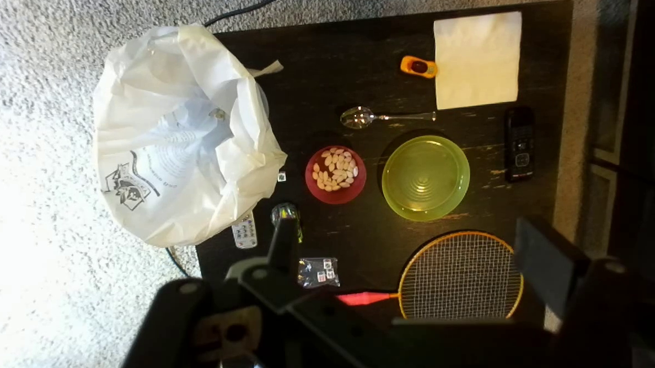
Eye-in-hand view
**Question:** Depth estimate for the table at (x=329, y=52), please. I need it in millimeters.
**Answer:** About 771 mm

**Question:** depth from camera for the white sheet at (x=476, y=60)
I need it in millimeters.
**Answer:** About 780 mm

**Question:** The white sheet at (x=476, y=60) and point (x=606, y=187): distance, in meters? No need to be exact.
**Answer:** About 0.74 m

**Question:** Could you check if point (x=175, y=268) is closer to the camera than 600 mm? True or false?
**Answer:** False

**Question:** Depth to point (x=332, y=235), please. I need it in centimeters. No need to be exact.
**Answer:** About 89 cm

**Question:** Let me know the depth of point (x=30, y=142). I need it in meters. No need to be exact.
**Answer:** About 1.16 m

